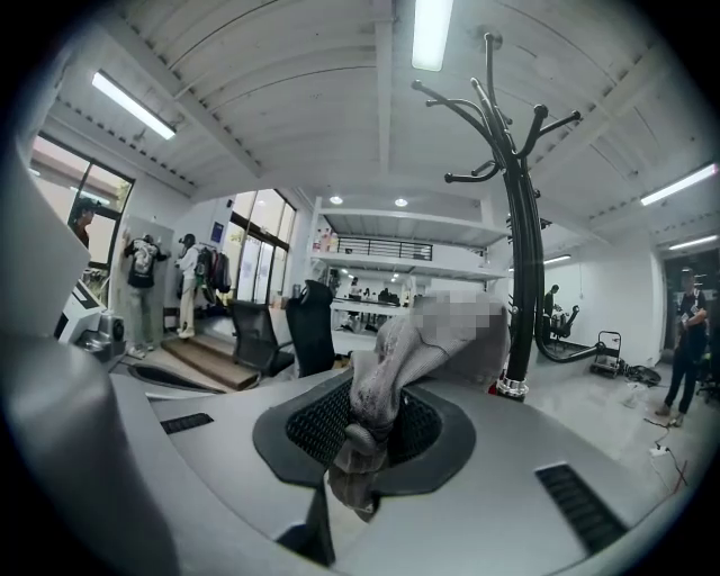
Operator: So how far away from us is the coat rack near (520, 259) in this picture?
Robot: 0.200 metres
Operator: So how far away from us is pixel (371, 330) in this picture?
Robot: 2.082 metres
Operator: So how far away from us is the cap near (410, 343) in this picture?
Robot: 0.091 metres
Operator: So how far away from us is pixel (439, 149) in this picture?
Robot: 1.533 metres
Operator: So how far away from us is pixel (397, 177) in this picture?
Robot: 1.936 metres
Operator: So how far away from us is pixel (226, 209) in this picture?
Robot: 3.197 metres
